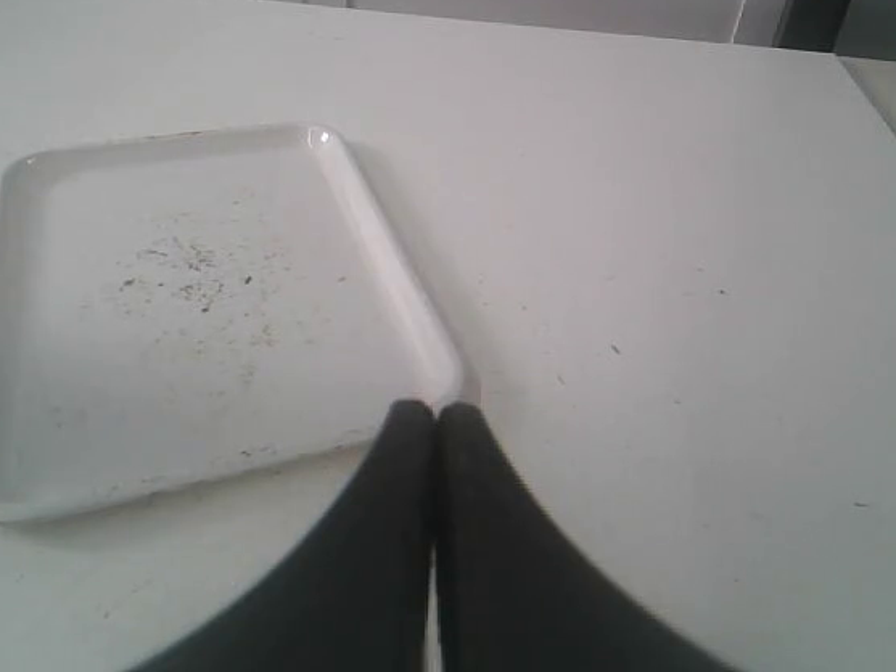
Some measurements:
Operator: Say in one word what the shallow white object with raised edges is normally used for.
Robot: Carrying
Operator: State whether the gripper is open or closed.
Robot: The gripper is closed.
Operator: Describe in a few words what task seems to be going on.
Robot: Possibly cleaning up scattered crumbs
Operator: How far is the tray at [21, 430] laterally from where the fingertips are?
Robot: left 16.1 centimeters
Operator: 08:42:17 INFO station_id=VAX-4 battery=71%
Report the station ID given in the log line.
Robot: The station ID is VAX-4.
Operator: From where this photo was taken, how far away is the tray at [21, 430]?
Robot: about 31.7 centimeters
